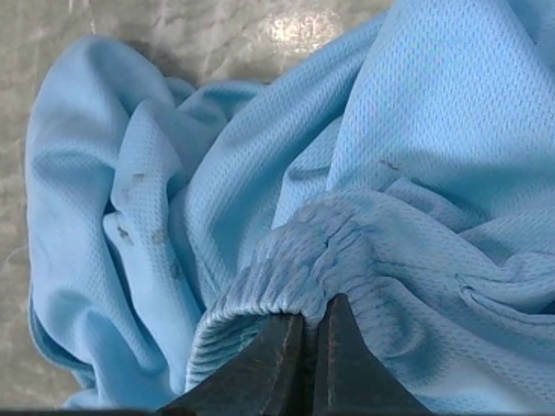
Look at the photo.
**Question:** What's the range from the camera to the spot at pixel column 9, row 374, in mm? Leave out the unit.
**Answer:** 382

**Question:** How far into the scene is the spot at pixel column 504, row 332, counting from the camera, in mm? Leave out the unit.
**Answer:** 147

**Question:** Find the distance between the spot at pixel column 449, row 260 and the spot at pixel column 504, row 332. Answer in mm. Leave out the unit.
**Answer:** 23

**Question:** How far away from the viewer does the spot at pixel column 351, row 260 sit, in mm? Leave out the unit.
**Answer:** 148

